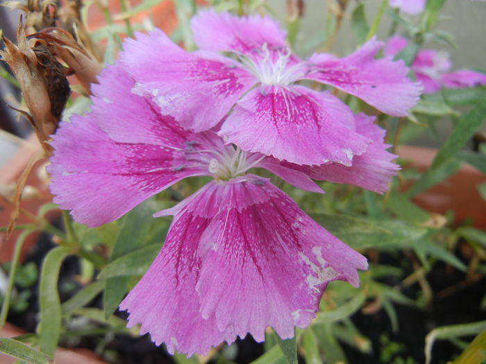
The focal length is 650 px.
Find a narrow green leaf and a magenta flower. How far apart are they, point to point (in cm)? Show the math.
Narrow green leaf: pixel (124, 247), depth ≈ 8.1 cm
Magenta flower: pixel (212, 227), depth ≈ 6.8 cm
Gap across the image ≈ 1.2 cm
Depth gap = 8.1 - 6.8 = 1.3 cm
Distance = sqrt(gap across the image^2 + depth gap^2) = sqrt(1.2^2 + 1.3^2) = 1.8 cm
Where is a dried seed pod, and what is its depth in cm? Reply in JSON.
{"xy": [71, 55], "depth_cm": 7.4}
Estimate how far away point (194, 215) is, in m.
0.071
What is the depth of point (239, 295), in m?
0.065
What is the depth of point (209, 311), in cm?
6.4
